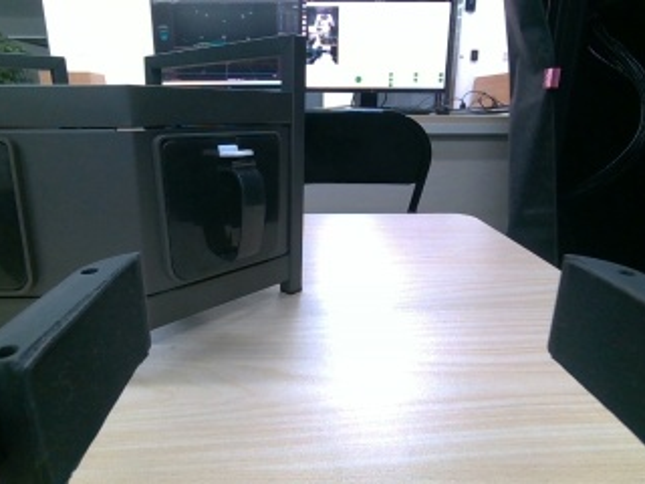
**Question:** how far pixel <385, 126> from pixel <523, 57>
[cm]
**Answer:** approx. 61.1 centimeters

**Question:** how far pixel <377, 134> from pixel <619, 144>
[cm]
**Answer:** approx. 72.0 centimeters

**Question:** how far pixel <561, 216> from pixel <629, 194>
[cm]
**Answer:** approx. 18.1 centimeters

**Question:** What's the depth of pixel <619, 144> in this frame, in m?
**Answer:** approx. 1.230 meters

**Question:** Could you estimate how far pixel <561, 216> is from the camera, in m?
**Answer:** approx. 1.352 meters

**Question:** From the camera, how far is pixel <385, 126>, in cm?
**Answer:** approx. 102.5 centimeters

